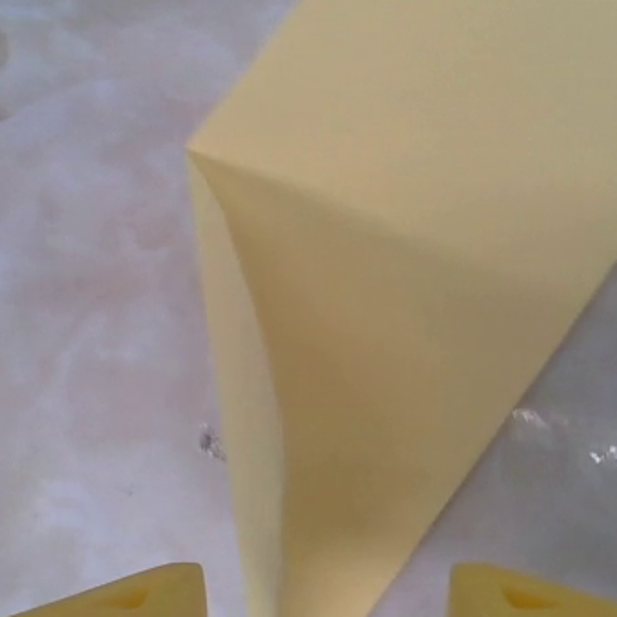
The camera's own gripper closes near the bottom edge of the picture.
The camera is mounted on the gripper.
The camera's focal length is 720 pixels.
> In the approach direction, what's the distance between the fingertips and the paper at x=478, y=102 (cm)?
10.7 centimetres or so.
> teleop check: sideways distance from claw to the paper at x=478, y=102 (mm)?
Maybe 37 millimetres to the right.
